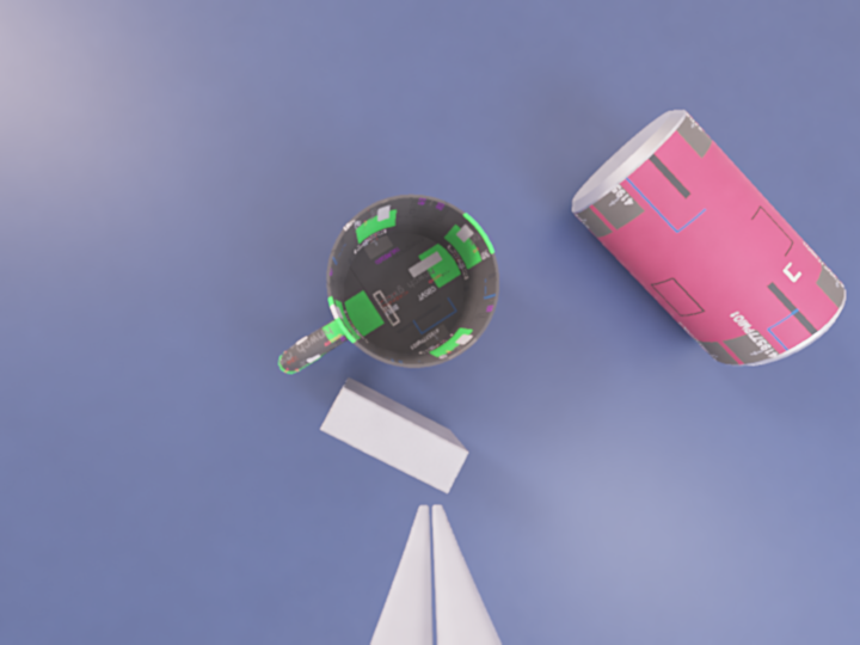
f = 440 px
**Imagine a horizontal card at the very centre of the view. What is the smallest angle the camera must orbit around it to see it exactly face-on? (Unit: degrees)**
8 degrees

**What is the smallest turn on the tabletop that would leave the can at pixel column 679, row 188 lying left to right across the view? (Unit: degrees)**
44 degrees

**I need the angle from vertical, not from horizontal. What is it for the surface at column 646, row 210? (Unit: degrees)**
43 degrees

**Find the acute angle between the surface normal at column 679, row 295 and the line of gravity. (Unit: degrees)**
77 degrees

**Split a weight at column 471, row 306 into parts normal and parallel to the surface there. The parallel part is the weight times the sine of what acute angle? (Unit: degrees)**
86 degrees

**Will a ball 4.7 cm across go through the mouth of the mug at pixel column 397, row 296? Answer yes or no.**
Yes

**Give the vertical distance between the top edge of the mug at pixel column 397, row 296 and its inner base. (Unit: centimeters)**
5.3 cm

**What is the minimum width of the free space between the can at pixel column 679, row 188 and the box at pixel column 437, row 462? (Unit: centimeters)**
12.5 cm

